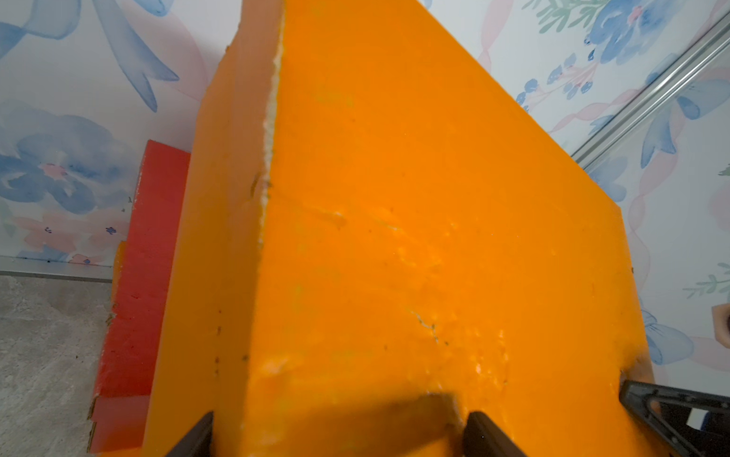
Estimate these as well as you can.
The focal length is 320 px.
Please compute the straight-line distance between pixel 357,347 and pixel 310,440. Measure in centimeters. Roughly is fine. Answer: around 2 cm
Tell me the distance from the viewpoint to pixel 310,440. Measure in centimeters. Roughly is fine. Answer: around 6 cm
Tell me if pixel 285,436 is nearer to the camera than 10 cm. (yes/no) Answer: yes
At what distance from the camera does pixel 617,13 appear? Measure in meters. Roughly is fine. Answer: around 0.48 m
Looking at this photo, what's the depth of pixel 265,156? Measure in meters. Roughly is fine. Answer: around 0.07 m
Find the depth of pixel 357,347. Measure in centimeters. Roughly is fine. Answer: around 7 cm
